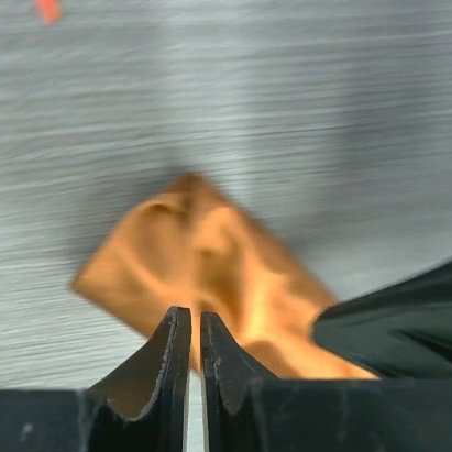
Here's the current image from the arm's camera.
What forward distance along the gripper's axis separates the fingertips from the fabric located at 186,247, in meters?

0.055 m

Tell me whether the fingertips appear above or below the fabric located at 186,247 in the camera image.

below

